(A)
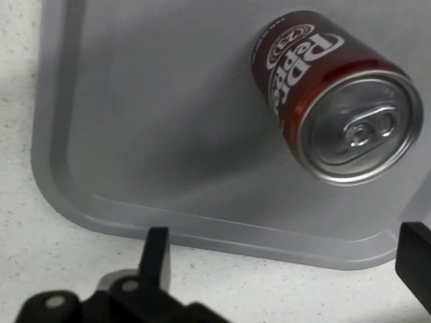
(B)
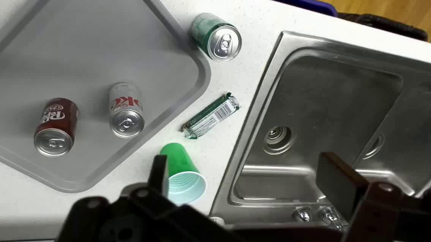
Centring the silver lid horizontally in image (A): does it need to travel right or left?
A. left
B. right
A
